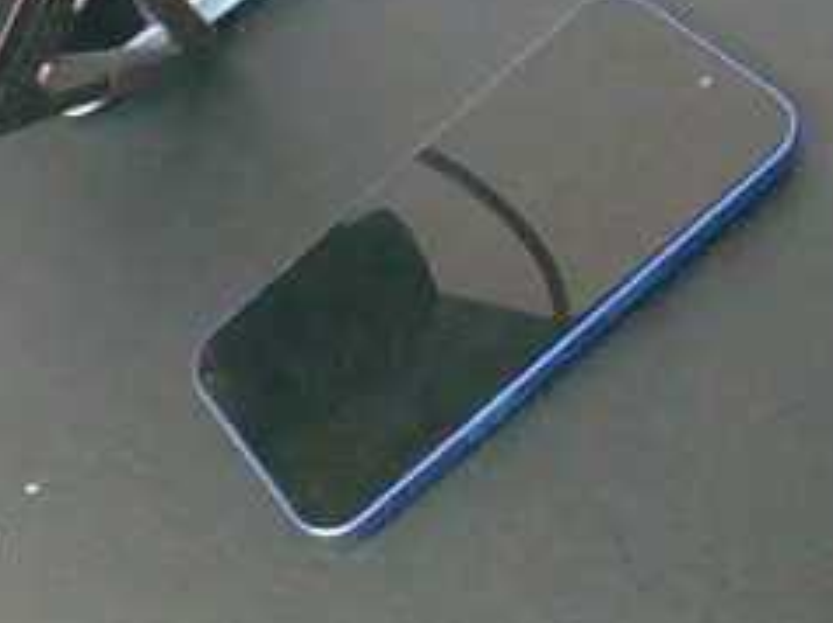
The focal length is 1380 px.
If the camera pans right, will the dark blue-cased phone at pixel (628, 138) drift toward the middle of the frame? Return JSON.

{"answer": "yes"}

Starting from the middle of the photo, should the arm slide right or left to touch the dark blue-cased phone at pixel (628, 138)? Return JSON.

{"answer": "right"}

